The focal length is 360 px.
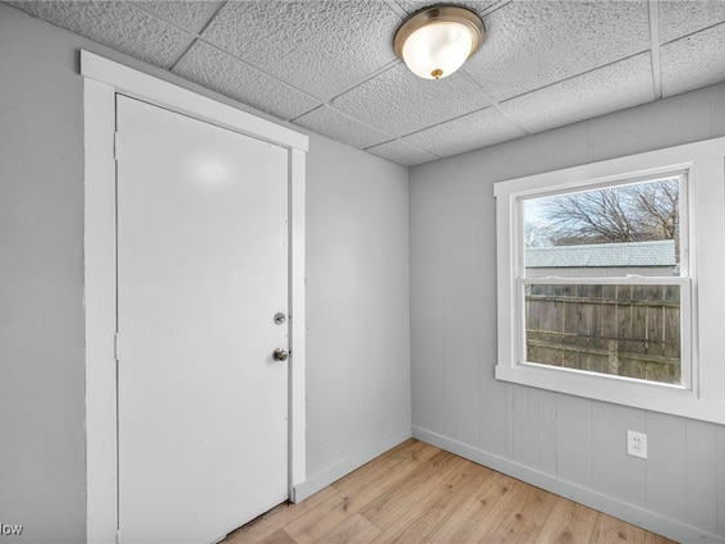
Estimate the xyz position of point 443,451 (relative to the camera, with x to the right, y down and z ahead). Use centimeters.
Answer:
(61, 135, 271)

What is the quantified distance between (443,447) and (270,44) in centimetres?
277

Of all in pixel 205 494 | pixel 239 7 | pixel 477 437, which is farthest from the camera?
pixel 477 437

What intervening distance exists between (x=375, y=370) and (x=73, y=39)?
2389 mm

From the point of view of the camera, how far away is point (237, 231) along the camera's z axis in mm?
1828

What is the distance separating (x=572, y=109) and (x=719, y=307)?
1208 millimetres

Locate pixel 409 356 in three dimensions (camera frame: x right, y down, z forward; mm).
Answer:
(389, 697, 2961)

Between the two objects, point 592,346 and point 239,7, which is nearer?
point 239,7

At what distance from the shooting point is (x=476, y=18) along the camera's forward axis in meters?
1.24

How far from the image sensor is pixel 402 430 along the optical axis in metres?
2.86

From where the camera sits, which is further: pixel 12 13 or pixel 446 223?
pixel 446 223

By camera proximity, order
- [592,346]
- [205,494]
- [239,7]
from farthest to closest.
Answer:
[592,346] → [205,494] → [239,7]

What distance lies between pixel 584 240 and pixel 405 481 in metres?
1.89

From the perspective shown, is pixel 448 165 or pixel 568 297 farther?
pixel 448 165

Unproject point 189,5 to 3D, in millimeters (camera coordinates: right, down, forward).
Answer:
(-587, -904, 1214)

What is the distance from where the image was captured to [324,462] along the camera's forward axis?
2282 millimetres

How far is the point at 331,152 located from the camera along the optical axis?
2.35 meters

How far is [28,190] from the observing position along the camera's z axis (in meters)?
1.25

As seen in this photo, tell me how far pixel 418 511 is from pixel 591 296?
161cm

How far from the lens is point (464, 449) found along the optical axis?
103 inches

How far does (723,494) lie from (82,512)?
280 centimetres

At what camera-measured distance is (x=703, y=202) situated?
5.72ft

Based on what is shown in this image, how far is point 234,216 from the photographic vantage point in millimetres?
1819
